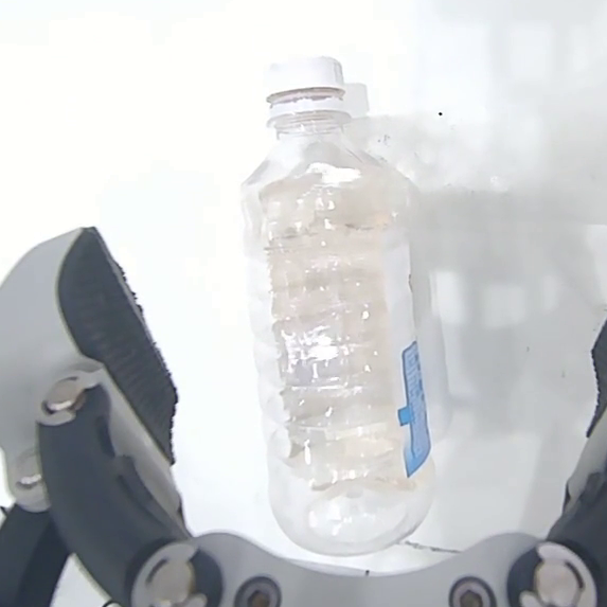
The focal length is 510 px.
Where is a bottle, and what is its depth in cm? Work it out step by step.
Pixel: (326, 211)
Edges: (316, 58), (354, 553)
Span in the image = sqrt((354 - 316)**2 + (553 - 58)**2) = 496 px
Actual span ~ 17.8 cm
Distance from the camera = focal length * actual span / span in the image = 510 * 17.8 / 496 = 18.3 cm
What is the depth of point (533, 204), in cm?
21.9
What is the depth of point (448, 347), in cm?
23.2
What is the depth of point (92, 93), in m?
0.23
